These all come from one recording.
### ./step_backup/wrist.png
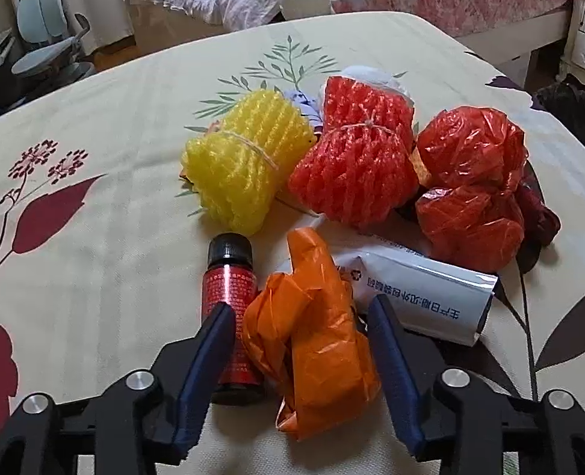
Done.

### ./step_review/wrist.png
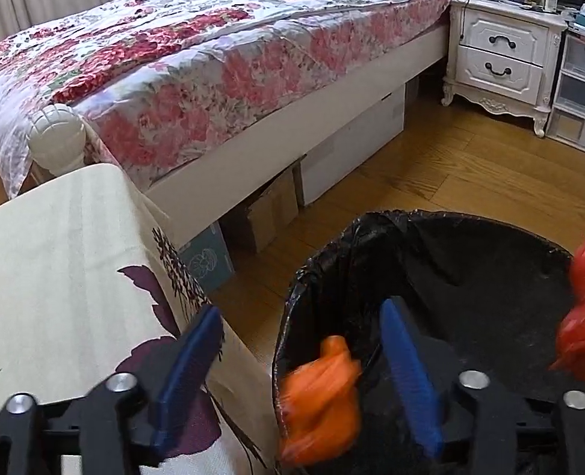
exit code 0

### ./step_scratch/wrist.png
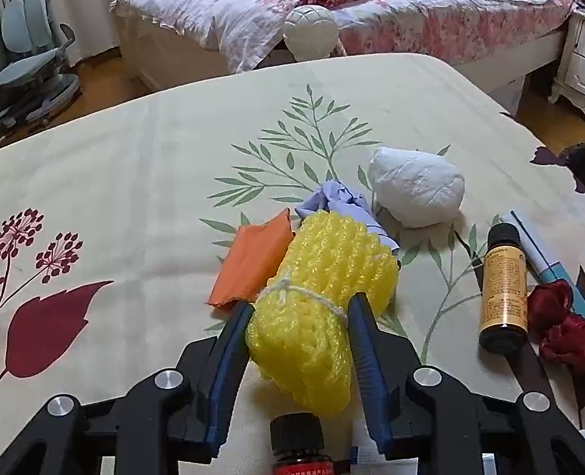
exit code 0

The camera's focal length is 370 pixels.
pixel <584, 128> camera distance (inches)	53.4
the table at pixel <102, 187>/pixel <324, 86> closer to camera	table at pixel <102, 187>
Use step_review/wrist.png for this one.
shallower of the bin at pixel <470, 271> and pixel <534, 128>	bin at pixel <470, 271>
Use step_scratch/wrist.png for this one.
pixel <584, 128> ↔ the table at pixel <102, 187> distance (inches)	78.8
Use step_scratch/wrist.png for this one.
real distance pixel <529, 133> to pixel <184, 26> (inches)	31.9
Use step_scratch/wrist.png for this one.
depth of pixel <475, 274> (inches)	7.2
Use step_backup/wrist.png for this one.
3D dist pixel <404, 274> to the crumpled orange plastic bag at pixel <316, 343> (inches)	1.7
